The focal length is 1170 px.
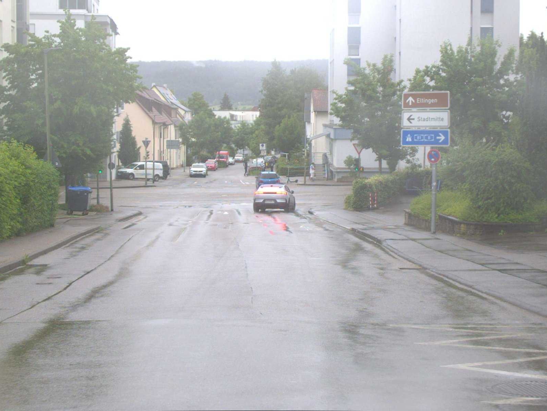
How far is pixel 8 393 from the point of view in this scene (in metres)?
8.89

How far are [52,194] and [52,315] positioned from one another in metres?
23.0

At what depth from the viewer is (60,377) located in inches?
378

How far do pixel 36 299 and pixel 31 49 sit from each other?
4415cm

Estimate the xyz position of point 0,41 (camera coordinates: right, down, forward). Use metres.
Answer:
(-14.60, -8.72, 62.45)

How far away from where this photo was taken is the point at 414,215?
138 feet

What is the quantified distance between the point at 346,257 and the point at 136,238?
6196mm

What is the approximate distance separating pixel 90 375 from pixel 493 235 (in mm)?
22802

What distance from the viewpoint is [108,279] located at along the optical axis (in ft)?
67.8

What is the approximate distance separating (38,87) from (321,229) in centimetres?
3108

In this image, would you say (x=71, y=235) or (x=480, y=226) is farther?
(x=71, y=235)

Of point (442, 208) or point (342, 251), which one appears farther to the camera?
point (442, 208)

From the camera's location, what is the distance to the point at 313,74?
34464 millimetres

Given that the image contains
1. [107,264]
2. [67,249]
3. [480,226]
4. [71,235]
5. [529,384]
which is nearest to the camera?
[529,384]

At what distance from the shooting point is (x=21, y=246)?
2811 centimetres

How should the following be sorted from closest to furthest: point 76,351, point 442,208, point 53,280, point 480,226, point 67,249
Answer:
1. point 76,351
2. point 53,280
3. point 67,249
4. point 480,226
5. point 442,208

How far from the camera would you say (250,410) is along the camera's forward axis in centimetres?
816

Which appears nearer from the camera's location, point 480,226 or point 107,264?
point 107,264

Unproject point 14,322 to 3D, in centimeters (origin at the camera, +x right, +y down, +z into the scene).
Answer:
(-300, 134, 1356)

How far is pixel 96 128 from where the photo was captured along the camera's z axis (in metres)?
66.3

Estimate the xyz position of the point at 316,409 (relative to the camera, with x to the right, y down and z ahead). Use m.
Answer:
(0.31, 1.44, 8.38)

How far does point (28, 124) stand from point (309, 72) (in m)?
31.3

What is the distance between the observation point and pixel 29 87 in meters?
62.5
